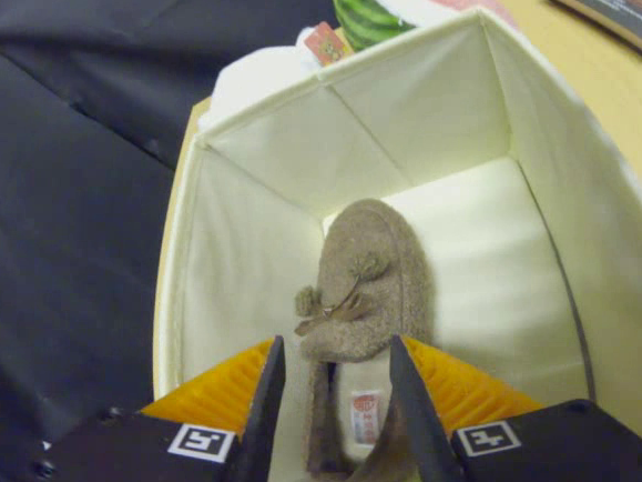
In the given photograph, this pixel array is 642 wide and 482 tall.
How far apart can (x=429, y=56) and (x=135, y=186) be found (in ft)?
2.59

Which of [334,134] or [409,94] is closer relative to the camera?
[409,94]

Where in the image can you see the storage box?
[613,244]

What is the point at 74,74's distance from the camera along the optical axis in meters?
0.56

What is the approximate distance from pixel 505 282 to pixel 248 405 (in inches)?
7.81

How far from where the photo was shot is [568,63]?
255mm

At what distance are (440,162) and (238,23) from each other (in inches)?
20.44

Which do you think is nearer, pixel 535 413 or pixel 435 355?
pixel 535 413

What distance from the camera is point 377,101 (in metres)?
0.19

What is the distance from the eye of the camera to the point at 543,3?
0.29m

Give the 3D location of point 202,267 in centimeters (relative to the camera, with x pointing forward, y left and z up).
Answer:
(18.8, 6.4, -1.8)

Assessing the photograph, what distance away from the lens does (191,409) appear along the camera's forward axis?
9.1cm

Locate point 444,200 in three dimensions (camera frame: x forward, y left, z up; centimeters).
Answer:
(27.4, -9.9, 3.5)

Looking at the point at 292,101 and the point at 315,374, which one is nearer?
the point at 292,101

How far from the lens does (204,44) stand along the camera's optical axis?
55.4 cm

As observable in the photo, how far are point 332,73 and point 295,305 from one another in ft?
0.57

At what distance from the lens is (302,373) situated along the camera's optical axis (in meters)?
0.23

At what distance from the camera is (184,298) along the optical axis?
0.17 m
